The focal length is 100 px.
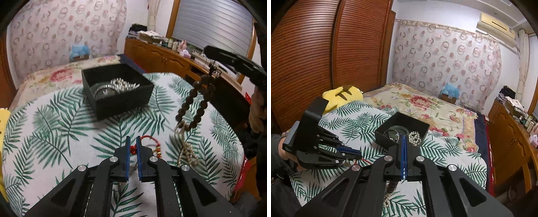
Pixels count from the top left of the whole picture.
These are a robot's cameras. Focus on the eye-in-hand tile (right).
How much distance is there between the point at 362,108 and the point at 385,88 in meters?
0.918

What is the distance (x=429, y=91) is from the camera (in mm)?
2124

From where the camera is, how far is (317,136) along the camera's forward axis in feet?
0.513

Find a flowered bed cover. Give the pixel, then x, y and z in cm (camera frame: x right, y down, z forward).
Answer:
[421, 103], at (20.6, -10.6, 120.7)

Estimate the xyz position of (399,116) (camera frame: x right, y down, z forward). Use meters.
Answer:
(-0.015, 0.012, 0.370)

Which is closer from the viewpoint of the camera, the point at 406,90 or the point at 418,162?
the point at 418,162

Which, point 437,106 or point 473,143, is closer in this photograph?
point 473,143

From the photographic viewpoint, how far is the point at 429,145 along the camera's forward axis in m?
0.326

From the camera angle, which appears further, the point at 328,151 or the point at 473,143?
the point at 473,143

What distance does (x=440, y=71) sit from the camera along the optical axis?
6.048 feet

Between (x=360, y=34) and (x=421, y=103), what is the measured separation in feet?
3.519

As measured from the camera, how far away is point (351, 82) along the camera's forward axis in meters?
0.981

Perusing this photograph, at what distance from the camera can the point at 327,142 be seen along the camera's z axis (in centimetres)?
17.5

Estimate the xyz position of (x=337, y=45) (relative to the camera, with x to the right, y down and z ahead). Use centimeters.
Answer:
(-59.3, -59.3, 62.7)

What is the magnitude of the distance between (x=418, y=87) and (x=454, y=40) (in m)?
1.295

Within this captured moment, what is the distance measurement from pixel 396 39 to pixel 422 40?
0.610 meters

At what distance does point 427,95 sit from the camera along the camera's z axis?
1.425m

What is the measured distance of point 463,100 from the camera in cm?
182.4

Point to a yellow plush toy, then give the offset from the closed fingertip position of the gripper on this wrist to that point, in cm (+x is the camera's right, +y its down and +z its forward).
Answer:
(340, 97), offset (-48.3, -15.6, 54.6)
